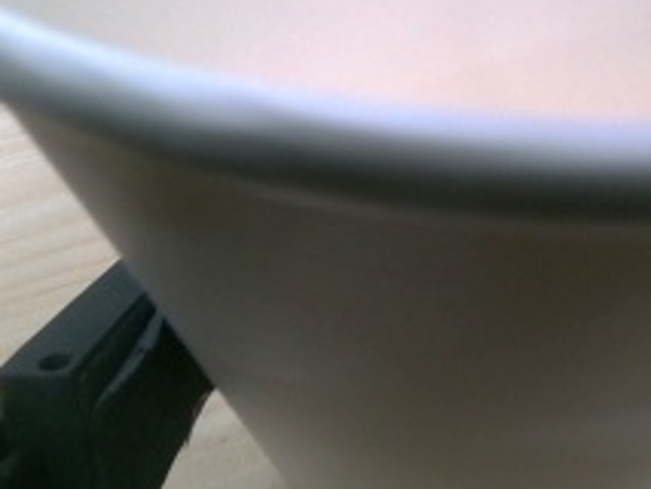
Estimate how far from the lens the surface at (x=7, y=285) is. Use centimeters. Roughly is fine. Estimated at 17 cm.
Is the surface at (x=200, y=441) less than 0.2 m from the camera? Yes.
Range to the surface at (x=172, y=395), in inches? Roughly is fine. Around 3 in.
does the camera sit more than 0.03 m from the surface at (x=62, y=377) Yes.
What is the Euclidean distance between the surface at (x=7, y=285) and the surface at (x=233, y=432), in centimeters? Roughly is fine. 7 cm
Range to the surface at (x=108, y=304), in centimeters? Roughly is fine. Its depth is about 8 cm.
